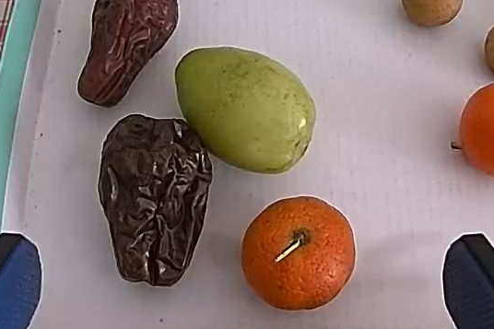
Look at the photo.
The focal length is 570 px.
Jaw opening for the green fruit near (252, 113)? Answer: It's about 1.9 inches across.
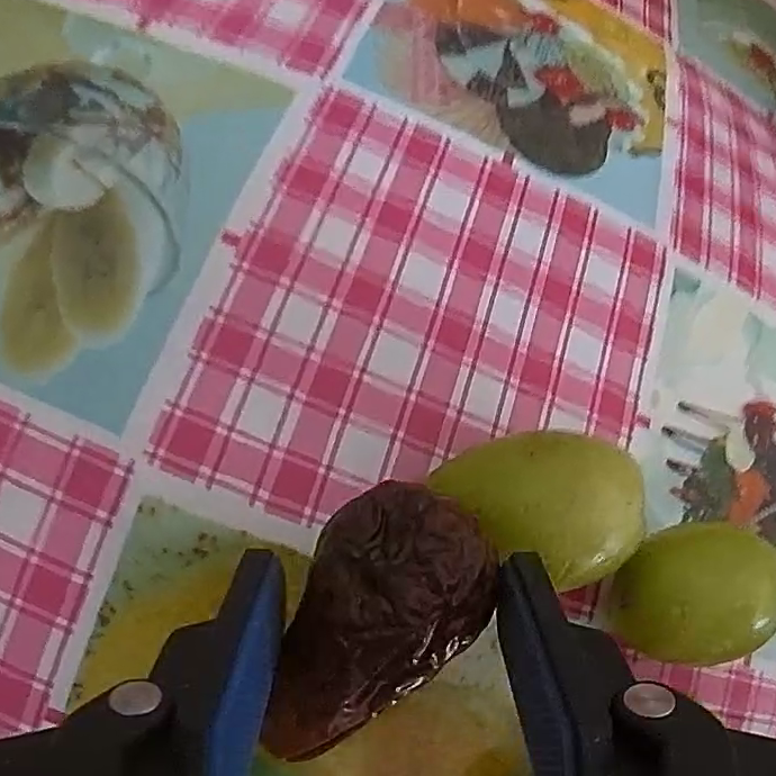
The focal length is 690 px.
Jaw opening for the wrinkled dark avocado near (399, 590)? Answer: It's about 1.0 inches across.
